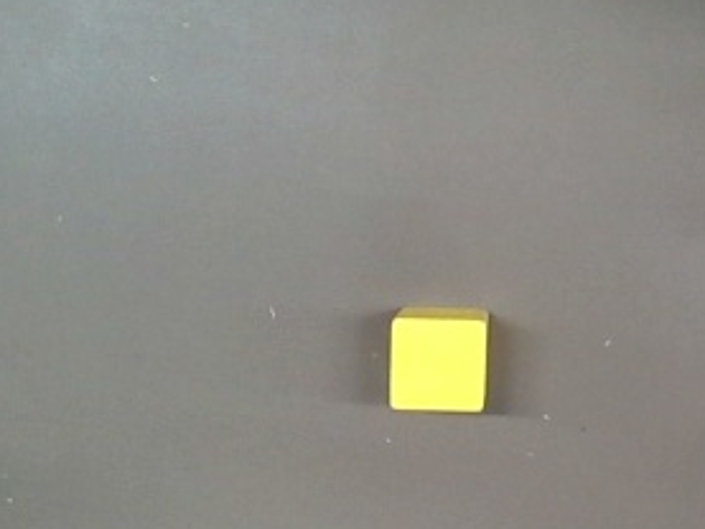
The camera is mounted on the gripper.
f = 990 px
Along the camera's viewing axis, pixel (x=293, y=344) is 580 mm out.
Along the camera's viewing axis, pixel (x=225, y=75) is 573 mm out.
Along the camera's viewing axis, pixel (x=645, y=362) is 547 mm out.
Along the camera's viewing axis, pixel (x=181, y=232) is 585 mm out.
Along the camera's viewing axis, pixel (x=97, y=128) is 588 mm out.
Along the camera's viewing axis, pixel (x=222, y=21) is 571 mm out.
